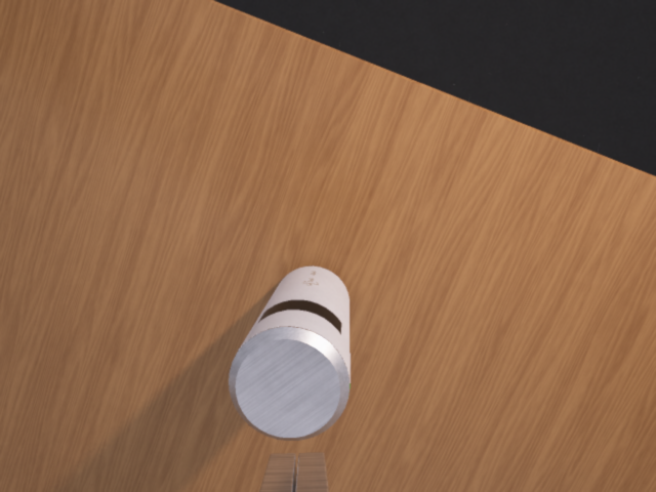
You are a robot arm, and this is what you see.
I'd like the distance from the camera to the surface at column 486, row 223. Use cm. Roughly is fine. -> 31 centimetres
In terms of distance from the camera, does the surface at column 120, row 284 exceed the can @ column 295, row 359? -> yes
Seen from the camera, which is farther off, the surface at column 337, row 14 or the surface at column 44, row 229? -> the surface at column 337, row 14
depth of the surface at column 571, row 369
Use cm. Roughly is fine. -> 33 centimetres
which is nearer, the surface at column 304, row 177 or the surface at column 644, row 118 -> the surface at column 304, row 177
need distance the can @ column 295, row 359 to the surface at column 304, row 177
Use cm. Roughly is fine. -> 15 centimetres
